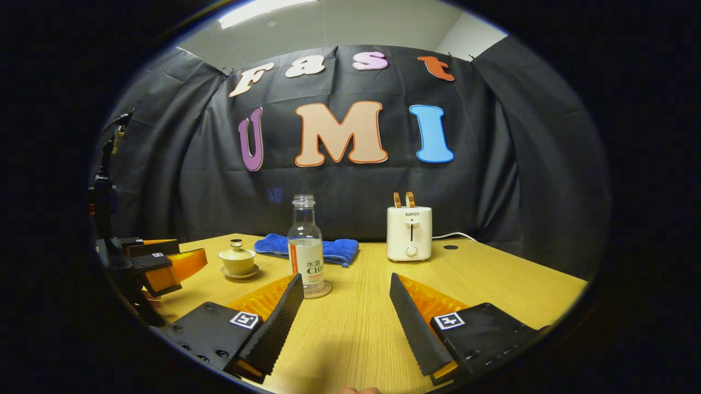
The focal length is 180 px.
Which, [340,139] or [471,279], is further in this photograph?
[340,139]

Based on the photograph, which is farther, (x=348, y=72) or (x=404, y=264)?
(x=348, y=72)

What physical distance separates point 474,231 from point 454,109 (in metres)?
0.625

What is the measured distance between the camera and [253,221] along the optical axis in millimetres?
754

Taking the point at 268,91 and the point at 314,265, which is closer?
the point at 314,265

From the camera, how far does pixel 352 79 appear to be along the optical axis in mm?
616

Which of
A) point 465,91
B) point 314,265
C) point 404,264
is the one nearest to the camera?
point 314,265

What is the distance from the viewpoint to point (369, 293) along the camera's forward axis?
28.1 cm

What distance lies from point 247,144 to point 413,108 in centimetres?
76.5

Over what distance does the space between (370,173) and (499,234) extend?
0.705 metres

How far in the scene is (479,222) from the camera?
0.616 meters

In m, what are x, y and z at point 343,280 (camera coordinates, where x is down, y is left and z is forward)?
(0.192, 0.016, 0.339)

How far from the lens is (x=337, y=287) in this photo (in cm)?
30.6

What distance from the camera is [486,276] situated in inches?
10.50

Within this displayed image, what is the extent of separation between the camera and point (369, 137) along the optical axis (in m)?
0.606

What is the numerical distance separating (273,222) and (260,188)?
0.185 metres

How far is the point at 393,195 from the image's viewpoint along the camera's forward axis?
62.5 cm

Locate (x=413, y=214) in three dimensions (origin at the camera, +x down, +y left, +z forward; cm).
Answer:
(3.7, -15.1, 40.2)

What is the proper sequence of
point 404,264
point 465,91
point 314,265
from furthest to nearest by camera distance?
point 465,91 > point 404,264 > point 314,265

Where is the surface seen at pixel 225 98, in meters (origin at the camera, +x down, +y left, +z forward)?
(-0.696, 0.750, 0.660)

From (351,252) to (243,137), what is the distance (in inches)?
30.31

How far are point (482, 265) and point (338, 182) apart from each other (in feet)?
1.840

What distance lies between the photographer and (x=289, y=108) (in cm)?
63.9
